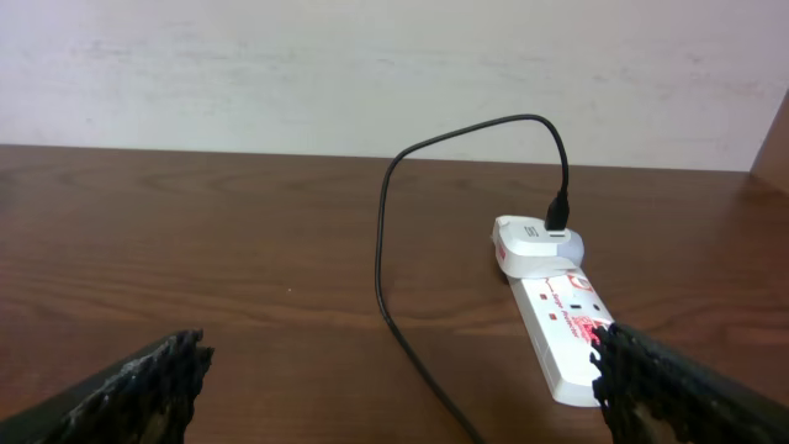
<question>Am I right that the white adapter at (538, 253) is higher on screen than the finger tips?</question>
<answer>yes</answer>
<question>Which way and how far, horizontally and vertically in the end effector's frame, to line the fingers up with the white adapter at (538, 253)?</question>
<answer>12 centimeters right and 9 centimeters down</answer>
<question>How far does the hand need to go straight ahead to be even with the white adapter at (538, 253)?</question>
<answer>22 centimeters</answer>
